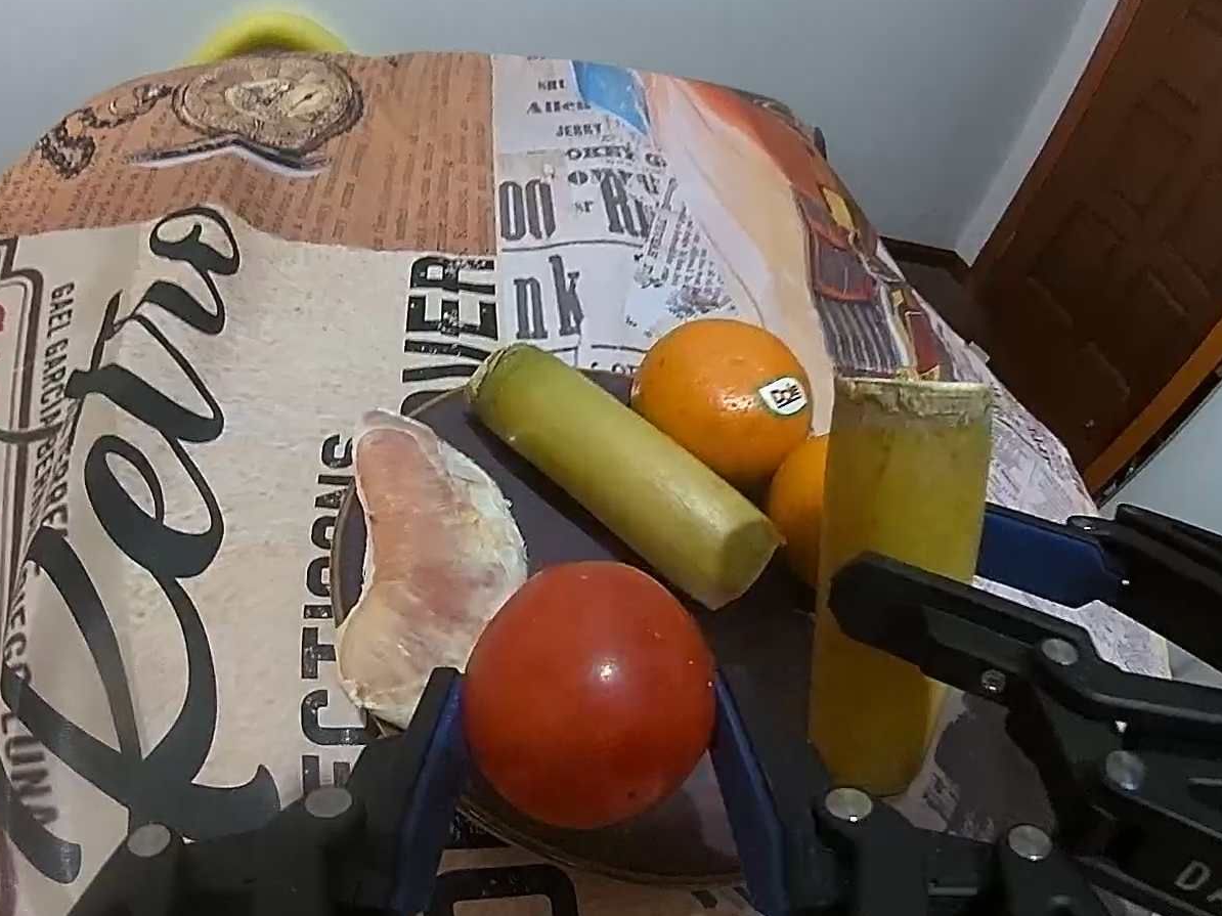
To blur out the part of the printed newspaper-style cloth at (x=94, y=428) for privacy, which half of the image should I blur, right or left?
left
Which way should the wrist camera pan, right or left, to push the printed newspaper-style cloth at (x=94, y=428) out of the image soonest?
right
